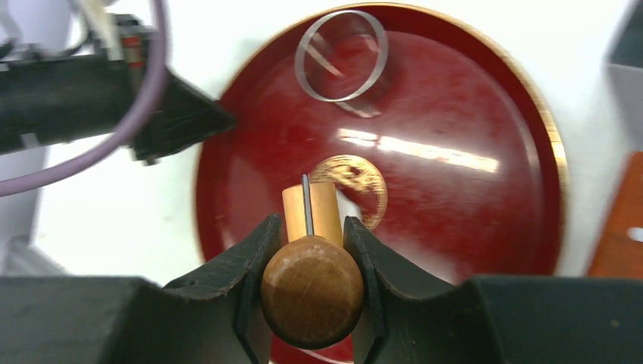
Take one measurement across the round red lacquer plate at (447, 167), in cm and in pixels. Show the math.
Physical span ≈ 27.0 cm
Edges: (238, 125), (564, 157)
Apparent span = √((564 − 238)² + (157 − 125)²) = 328 px
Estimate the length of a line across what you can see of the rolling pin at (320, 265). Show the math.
Physical span ≈ 2.5 cm
Edges: (274, 255), (360, 275)
Apparent span = √((360 − 274)² + (275 − 255)²) = 88 px
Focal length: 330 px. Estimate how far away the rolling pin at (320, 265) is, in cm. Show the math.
Depth = focal length × physical span ÷ apparent span = 330 × 2.5 ÷ 88 = 9.4 cm
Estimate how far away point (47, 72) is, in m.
0.208
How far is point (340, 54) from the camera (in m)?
0.286
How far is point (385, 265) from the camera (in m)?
0.088
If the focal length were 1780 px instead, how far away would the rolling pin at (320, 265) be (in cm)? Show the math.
Depth = focal length × physical span ÷ apparent span = 1780 × 2.5 ÷ 88 = 50.6 cm
